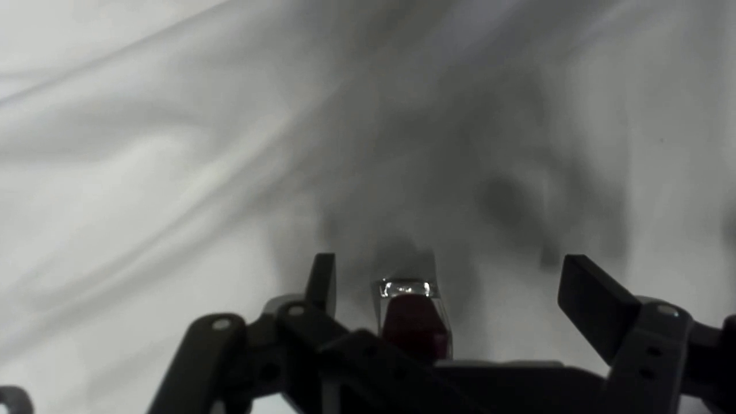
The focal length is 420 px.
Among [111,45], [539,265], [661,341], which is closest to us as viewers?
[661,341]

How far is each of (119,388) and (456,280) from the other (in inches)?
6.72

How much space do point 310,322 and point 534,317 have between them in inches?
4.76

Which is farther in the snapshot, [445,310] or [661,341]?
[445,310]

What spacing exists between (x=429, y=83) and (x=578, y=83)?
56 mm

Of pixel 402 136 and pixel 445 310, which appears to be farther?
pixel 445 310

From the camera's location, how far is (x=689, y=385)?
11.4 cm

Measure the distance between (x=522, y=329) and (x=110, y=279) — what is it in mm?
186

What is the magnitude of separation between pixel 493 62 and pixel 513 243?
0.074m

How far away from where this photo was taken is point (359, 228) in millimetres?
179

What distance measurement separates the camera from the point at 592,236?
0.177 m

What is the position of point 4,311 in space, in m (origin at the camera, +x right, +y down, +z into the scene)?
(-0.167, 0.047, 0.194)

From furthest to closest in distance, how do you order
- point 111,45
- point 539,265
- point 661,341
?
point 539,265 > point 111,45 > point 661,341

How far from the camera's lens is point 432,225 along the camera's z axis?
0.583ft

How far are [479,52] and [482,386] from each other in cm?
11.9

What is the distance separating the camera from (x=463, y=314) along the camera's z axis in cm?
18.9

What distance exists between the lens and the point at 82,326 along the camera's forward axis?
0.641 ft

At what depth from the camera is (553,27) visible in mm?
154

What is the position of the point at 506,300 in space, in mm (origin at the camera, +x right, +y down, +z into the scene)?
(60, 40, 187)

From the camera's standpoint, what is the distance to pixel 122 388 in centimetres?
20.5

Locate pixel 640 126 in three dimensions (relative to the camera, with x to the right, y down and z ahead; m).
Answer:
(0.105, -0.032, 0.164)

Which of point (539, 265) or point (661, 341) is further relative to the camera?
point (539, 265)

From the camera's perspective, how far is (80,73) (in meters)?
0.162
